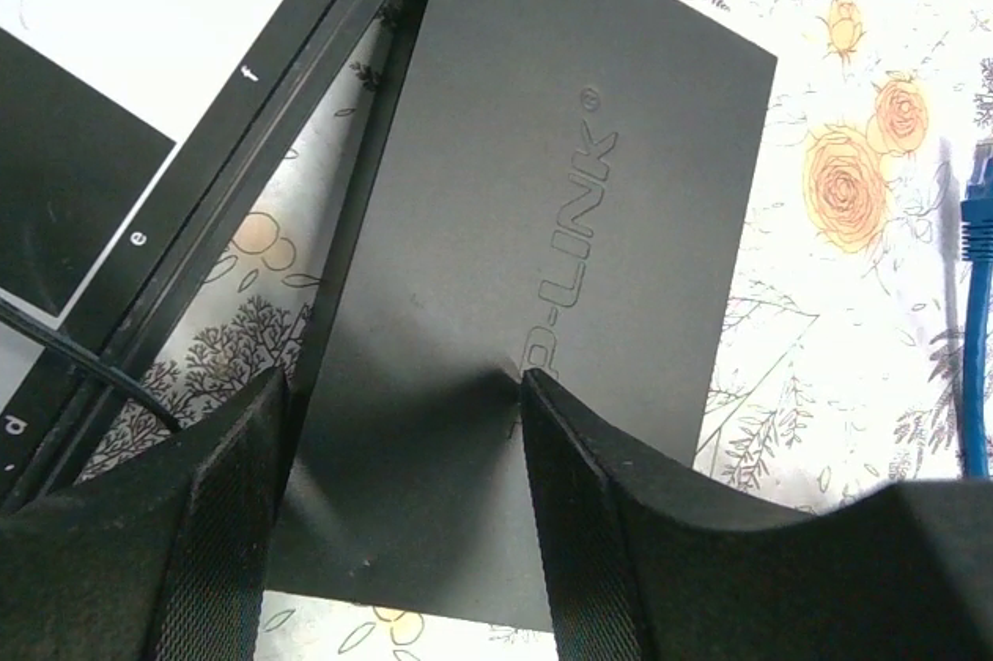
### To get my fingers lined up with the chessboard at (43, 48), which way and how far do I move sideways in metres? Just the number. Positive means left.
0.059

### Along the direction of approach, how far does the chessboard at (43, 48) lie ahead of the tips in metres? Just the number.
0.019

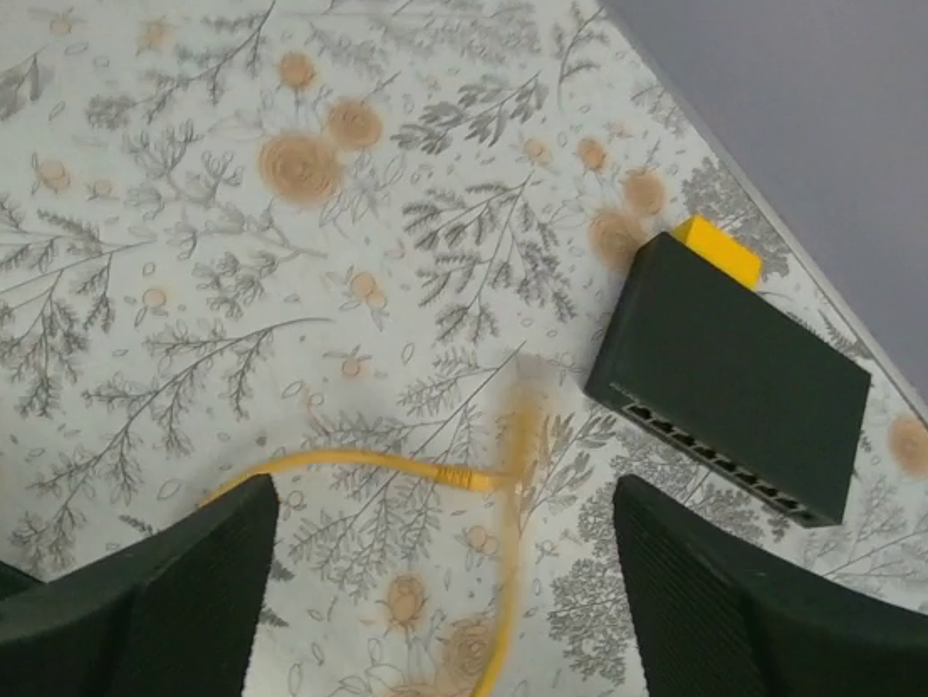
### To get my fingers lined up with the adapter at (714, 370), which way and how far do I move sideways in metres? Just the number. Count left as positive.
-0.138

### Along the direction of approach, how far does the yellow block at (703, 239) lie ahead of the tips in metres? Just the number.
0.246

